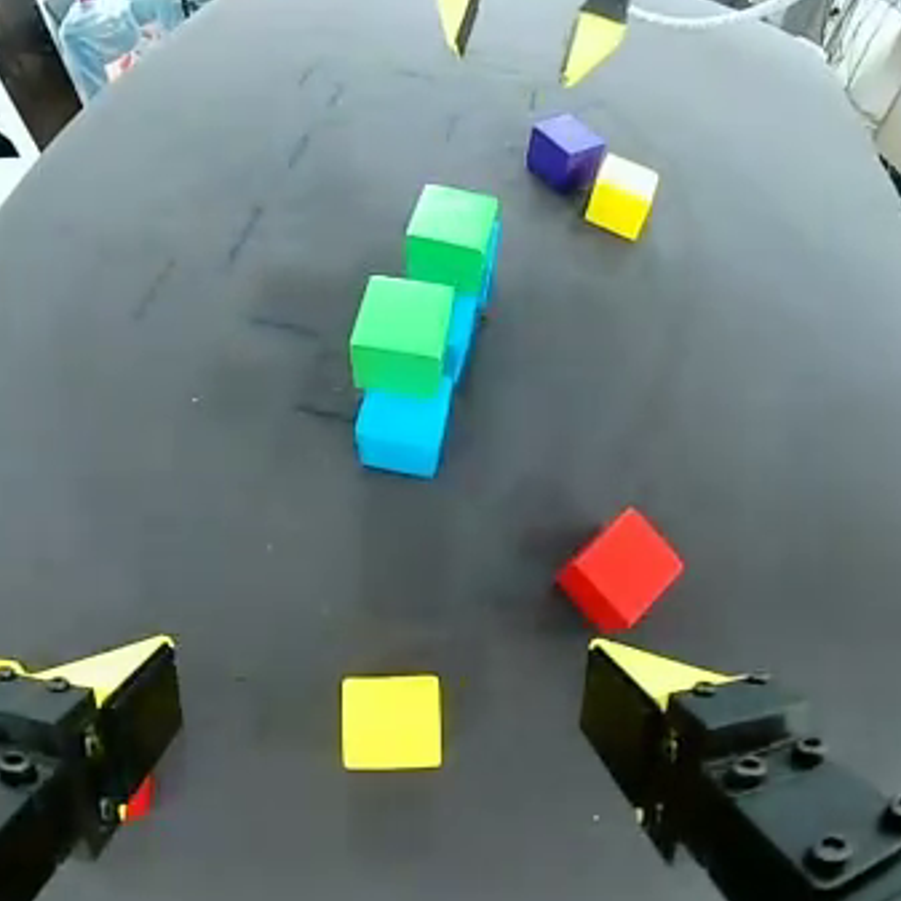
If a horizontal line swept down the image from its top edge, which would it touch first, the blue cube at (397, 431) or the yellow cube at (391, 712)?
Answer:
the blue cube
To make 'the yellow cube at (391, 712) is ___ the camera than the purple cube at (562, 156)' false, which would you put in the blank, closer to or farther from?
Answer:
farther from
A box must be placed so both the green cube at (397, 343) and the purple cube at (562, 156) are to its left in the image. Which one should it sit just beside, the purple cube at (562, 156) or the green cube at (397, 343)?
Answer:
the purple cube
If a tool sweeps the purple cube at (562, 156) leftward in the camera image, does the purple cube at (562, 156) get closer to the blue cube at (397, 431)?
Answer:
yes
